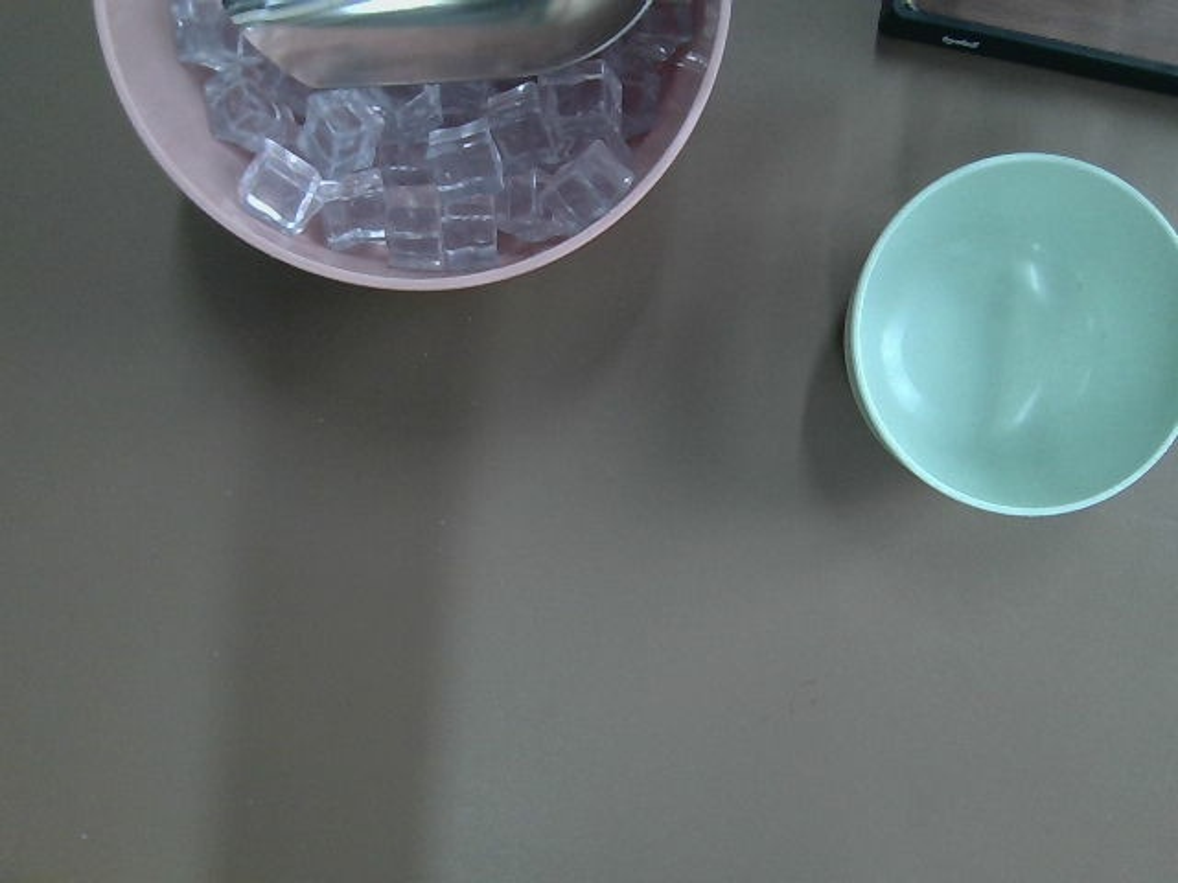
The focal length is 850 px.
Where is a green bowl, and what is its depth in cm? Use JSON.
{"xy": [1011, 332], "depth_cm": 36.5}
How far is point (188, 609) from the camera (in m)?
0.358
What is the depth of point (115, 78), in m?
0.259
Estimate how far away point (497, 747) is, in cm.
36.5
